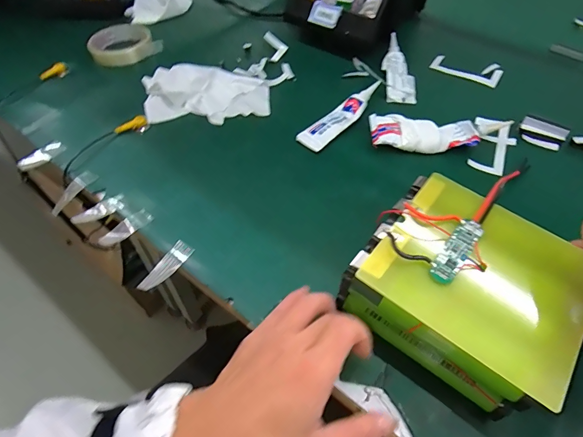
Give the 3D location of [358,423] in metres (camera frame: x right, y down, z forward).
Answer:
(0.044, 0.136, 0.246)

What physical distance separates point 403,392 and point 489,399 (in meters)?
0.060

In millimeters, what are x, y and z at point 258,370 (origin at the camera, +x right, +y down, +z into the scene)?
(-23, 103, 248)

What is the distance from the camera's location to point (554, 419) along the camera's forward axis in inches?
11.22

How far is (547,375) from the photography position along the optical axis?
236mm

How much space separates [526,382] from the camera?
0.236 meters

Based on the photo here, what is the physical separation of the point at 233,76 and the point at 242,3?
0.305 meters

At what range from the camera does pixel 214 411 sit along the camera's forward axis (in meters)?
0.239

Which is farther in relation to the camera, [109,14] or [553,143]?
[109,14]

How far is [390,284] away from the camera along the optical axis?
0.270 metres

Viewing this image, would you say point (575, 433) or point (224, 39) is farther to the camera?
point (224, 39)

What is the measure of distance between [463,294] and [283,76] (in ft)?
1.368

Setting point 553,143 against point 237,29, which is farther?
point 237,29

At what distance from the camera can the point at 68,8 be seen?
2.210 feet

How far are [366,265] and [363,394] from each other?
0.344 feet

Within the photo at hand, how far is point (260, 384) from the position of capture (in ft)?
0.784

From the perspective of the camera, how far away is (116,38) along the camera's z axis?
0.607m

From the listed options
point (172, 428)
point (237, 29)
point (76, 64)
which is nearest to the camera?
point (172, 428)

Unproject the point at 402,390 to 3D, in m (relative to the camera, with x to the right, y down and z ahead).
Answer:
(0.088, 0.137, 0.295)

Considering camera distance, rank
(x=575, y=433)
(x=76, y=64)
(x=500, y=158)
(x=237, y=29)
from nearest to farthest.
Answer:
(x=575, y=433)
(x=500, y=158)
(x=76, y=64)
(x=237, y=29)

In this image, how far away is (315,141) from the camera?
460mm

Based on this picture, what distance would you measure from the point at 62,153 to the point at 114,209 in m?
0.128

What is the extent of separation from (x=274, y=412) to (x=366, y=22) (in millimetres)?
533
